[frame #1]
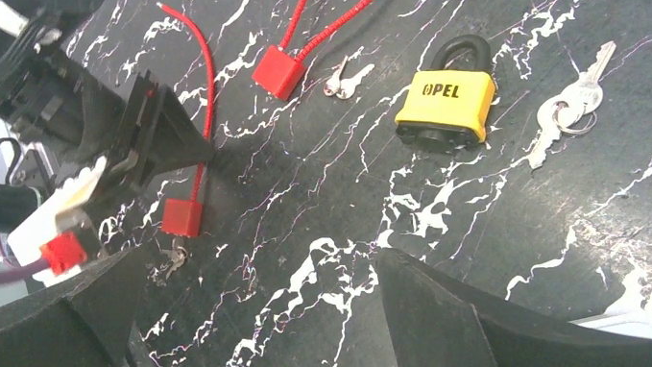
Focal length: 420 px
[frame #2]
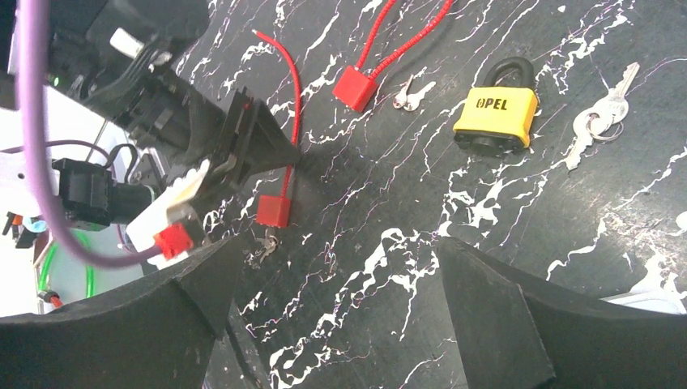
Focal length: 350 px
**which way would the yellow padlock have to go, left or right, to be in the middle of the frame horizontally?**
Left.

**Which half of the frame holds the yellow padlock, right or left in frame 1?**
Right.

